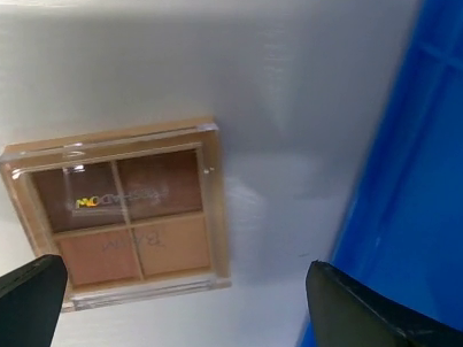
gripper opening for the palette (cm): 7
